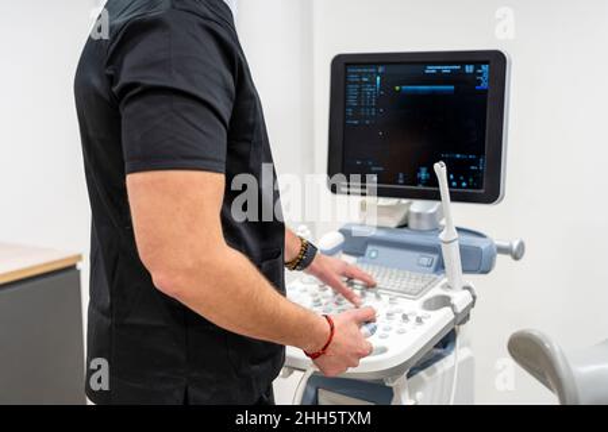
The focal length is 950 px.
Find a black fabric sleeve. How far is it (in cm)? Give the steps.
Location: (173, 92)
Opposite edges: (166, 11), (179, 169)
Apparent span = √((179 − 166)² + (169 − 11)²) = 159 px
Actual span ≈ 25.1 cm
Depth = focal length × actual span / apparent span = 950 × 25.1 / 159 = 150.0 cm
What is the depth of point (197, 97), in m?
1.500
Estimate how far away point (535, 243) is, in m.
2.757
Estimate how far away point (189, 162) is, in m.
1.490
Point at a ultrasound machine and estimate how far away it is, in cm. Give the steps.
Location: (411, 219)
Opposite edges: (389, 402), (430, 54)
Apparent span = √((430 − 389)² + (402 − 54)²) = 350 px
Actual span ≈ 79.6 cm
Depth = focal length × actual span / apparent span = 950 × 79.6 / 350 = 216.1 cm
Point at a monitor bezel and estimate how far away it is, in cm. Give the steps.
Location: (492, 123)
Opposite edges: (330, 118), (505, 130)
Apparent span = √((505 − 330)² + (130 − 118)²) = 175 px
Actual span ≈ 38.8 cm
Depth = focal length × actual span / apparent span = 950 × 38.8 / 175 = 210.6 cm
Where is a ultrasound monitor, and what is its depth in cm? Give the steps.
Location: (419, 123)
Opposite edges: (330, 122), (504, 124)
Apparent span = √((504 − 330)² + (124 − 122)²) = 174 px
Actual span ≈ 39.8 cm
Depth = focal length × actual span / apparent span = 950 × 39.8 / 174 = 217.3 cm
